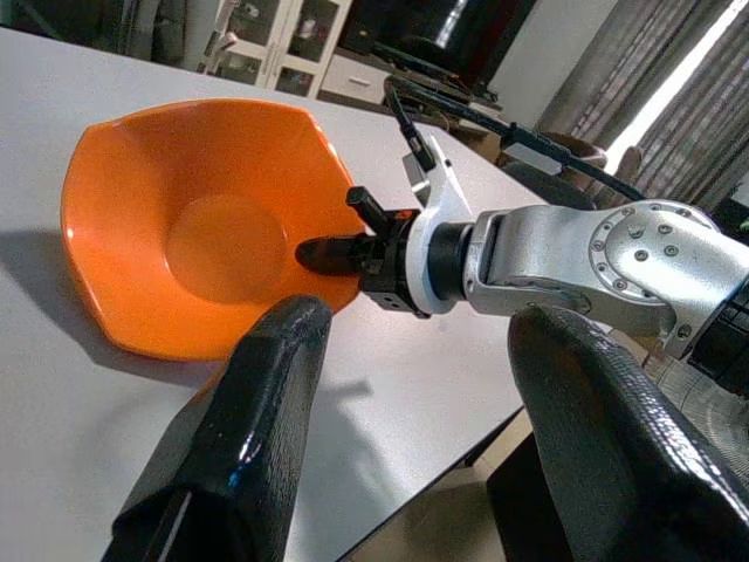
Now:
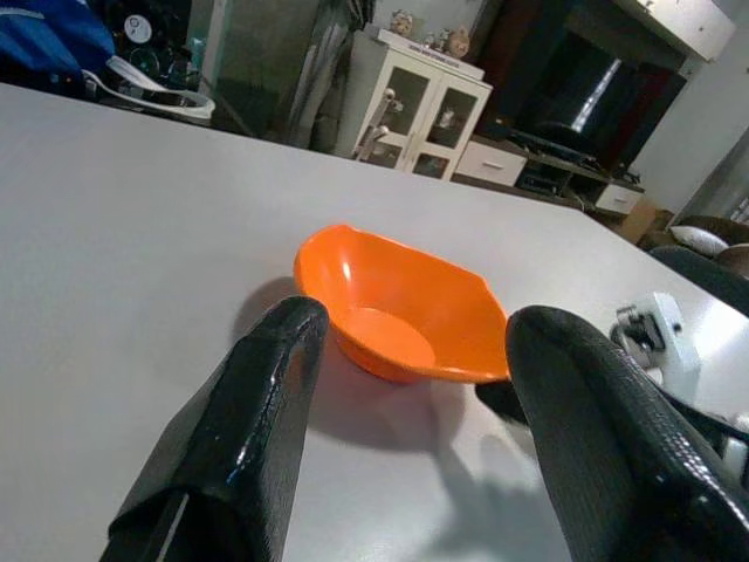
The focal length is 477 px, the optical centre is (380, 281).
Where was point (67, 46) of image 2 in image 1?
out of view
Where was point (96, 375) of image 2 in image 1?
out of view
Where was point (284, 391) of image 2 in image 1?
on the gripper
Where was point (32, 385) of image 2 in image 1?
out of view
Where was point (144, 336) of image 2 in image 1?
out of view
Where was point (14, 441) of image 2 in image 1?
out of view
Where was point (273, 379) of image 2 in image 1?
on the gripper
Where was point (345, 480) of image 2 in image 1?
hidden
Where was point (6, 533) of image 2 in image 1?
out of view
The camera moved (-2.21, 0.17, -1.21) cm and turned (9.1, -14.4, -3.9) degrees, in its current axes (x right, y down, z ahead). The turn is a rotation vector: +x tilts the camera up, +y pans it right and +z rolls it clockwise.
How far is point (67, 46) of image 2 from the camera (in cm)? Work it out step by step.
In image 1: out of view, so can't triangulate
Depth by eye ≈ 66.5 cm
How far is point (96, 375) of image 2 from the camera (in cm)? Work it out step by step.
In image 1: out of view, so can't triangulate
Depth by eye ≈ 26.2 cm
